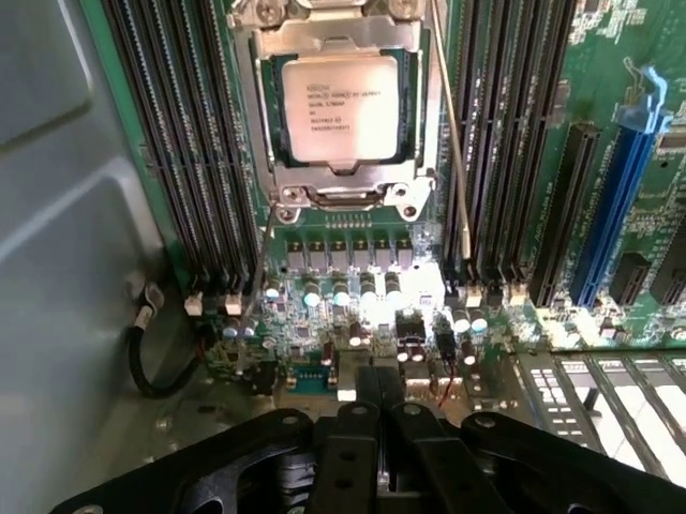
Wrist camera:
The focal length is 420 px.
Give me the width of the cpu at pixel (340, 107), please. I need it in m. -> The physical width of the cpu at pixel (340, 107) comes out to 0.044 m.
